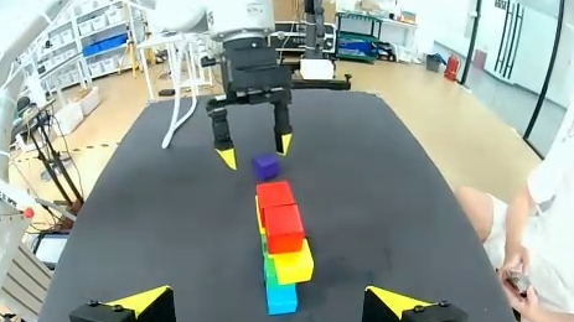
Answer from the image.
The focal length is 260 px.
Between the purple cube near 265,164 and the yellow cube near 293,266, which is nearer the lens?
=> the yellow cube
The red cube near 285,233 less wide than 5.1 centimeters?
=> yes
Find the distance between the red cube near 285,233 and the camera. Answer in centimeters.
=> approximately 21.1 centimeters
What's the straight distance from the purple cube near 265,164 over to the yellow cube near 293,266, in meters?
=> approximately 0.226 meters
